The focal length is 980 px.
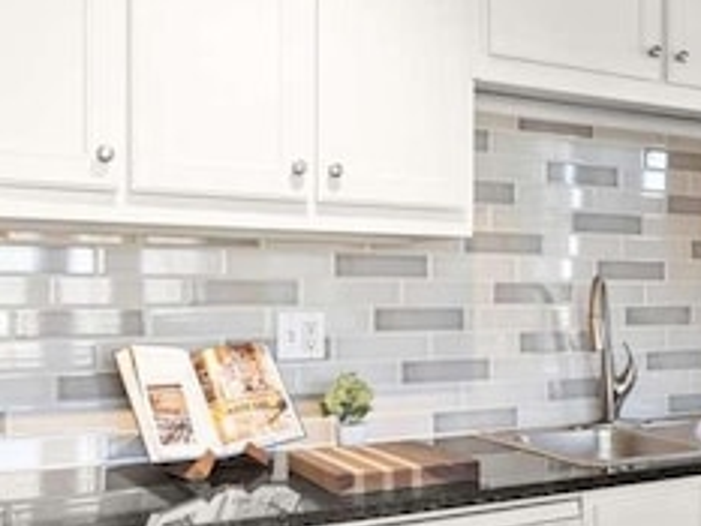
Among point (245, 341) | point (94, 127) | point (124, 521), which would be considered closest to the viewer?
point (124, 521)

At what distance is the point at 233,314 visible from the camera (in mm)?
2364

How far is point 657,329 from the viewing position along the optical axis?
2866mm

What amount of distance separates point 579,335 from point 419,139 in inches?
34.5

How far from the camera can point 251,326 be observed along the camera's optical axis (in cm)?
238

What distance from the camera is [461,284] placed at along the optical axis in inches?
103

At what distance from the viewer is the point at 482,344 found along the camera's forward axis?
2623mm

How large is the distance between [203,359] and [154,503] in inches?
20.0

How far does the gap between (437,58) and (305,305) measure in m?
0.67

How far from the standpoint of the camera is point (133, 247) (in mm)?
2285

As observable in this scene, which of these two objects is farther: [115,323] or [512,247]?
[512,247]

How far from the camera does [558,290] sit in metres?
2.73

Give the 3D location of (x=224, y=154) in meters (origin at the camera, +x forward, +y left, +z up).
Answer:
(2.04, 0.24, 0.21)

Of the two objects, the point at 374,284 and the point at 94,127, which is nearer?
the point at 94,127

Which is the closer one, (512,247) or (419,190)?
(419,190)

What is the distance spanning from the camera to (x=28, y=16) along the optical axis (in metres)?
1.92

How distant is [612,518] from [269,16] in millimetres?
1266

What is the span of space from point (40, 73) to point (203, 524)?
0.89m

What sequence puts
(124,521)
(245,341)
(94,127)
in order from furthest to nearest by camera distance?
(245,341)
(94,127)
(124,521)

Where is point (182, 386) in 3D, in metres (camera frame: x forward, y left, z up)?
(2.19, 0.35, -0.27)

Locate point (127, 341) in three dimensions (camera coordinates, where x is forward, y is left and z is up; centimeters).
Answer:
(227, 48, -18)

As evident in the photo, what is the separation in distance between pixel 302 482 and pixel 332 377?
0.49 metres

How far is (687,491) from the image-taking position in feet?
6.86
